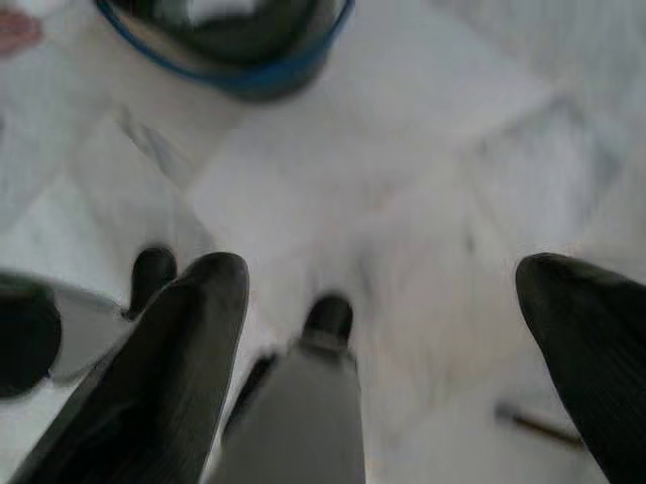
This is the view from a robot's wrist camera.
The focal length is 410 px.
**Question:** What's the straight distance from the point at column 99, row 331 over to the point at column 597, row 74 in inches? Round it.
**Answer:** About 30 inches

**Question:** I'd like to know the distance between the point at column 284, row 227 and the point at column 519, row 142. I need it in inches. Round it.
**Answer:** About 15 inches

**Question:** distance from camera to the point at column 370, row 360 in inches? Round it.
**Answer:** About 25 inches

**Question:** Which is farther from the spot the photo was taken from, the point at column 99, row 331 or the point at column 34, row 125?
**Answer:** The point at column 34, row 125

